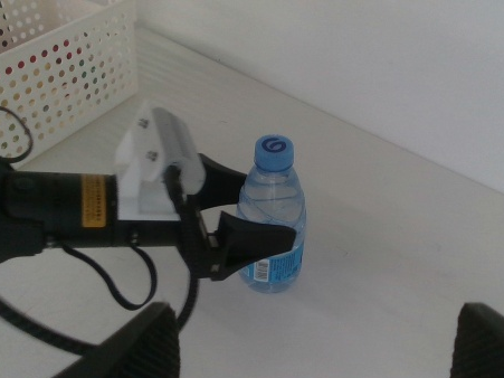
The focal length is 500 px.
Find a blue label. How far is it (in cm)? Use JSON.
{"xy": [281, 268], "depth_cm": 46.2}
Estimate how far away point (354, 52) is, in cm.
65.3
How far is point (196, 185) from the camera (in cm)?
35.6
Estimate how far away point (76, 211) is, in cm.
34.2
